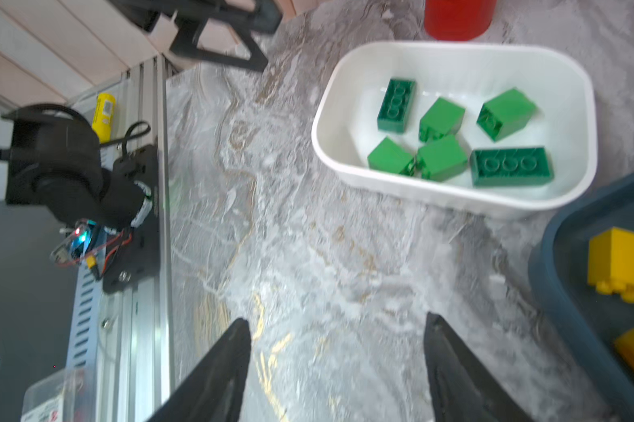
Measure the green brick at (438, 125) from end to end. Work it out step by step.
Actual span ≈ 4.6 cm
Endpoints: (431, 140), (451, 102)
Span in the image = √((451 − 431)² + (140 − 102)²) = 43 px
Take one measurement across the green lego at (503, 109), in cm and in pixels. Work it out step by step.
Actual span ≈ 4.0 cm
Endpoints: (496, 96), (515, 131)
Span in the image = √((515 − 496)² + (131 − 96)²) = 40 px
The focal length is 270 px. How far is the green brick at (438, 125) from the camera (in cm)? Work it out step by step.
Depth = focal length × actual span / span in the image = 270 × 4.6 / 43 = 28.9 cm
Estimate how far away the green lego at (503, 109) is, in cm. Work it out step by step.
Depth = focal length × actual span / span in the image = 270 × 4.0 / 40 = 27.0 cm
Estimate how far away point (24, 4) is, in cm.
42.1
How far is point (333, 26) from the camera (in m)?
0.453
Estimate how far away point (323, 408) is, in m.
0.236
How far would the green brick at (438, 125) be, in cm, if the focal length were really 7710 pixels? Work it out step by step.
Depth = focal length × actual span / span in the image = 7710 × 4.6 / 43 = 824.8 cm
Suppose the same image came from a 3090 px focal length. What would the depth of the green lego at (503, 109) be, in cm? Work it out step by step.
Depth = focal length × actual span / span in the image = 3090 × 4.0 / 40 = 309.0 cm
